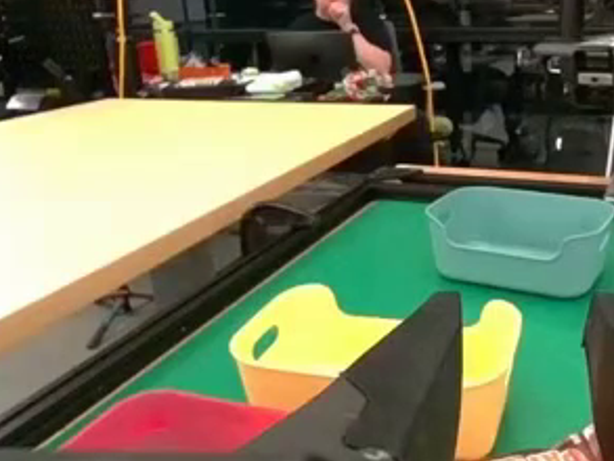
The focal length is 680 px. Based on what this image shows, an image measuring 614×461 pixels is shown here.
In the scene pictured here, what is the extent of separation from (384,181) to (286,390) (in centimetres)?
50.9

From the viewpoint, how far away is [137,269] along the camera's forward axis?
2.184ft

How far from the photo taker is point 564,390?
411 millimetres

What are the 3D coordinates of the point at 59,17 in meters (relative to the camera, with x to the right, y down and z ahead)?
(-0.791, -0.701, 2.424)

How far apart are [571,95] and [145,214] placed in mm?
451

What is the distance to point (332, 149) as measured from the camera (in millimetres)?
1019

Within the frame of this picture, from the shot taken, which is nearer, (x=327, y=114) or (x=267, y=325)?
(x=267, y=325)

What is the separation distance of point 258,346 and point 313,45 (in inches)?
75.36

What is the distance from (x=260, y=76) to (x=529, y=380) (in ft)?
6.205

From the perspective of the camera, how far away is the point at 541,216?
1.994 feet

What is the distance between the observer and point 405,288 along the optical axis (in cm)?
58.0

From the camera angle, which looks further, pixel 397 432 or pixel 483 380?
pixel 483 380

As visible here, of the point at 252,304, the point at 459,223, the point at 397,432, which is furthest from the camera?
the point at 459,223

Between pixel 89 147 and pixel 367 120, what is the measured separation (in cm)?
45.4

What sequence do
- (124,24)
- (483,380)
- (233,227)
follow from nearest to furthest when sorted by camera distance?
(483,380), (233,227), (124,24)

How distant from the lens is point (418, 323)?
0.311 feet

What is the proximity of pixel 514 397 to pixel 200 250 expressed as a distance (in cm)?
46.3

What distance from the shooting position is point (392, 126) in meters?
1.242

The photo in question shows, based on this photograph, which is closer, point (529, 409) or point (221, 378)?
point (529, 409)

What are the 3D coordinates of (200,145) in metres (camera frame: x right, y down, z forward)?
(-0.158, -0.132, 1.103)

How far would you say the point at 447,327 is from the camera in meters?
0.091

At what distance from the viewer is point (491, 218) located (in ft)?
2.092

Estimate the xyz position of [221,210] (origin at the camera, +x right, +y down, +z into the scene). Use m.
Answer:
(-0.089, -0.022, 0.774)
